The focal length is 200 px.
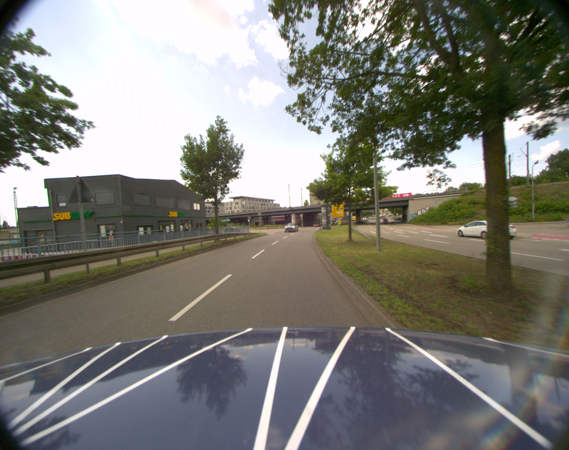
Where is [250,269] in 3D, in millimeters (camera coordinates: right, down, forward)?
(-1334, 1590, 7505)

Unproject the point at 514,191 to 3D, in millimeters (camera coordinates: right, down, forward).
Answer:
(3790, -595, 3313)

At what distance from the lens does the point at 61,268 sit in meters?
5.03

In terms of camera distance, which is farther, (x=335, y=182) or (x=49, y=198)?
(x=49, y=198)

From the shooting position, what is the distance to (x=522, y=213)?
3.27 m

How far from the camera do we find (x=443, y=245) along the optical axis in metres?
13.8

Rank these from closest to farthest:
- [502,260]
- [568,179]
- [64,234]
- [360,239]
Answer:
[502,260], [360,239], [64,234], [568,179]

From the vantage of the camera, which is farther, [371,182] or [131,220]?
[131,220]

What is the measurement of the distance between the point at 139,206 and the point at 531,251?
31.0 meters

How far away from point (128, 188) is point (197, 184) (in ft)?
41.4

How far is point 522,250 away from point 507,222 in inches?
480

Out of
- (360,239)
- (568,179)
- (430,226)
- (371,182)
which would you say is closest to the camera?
(371,182)

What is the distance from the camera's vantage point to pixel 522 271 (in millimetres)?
6728

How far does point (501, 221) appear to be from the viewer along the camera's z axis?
351 centimetres

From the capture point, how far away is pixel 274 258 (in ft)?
32.3

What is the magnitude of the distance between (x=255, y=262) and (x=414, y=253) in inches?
302

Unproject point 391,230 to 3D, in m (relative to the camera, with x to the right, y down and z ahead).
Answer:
(17.68, 0.58, 33.28)

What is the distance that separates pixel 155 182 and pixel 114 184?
5109mm

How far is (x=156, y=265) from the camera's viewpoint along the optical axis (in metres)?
7.86

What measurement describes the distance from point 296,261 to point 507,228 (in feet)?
22.2

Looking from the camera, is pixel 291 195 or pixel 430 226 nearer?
pixel 430 226

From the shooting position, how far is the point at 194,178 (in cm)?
1316

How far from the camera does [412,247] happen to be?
43.1ft
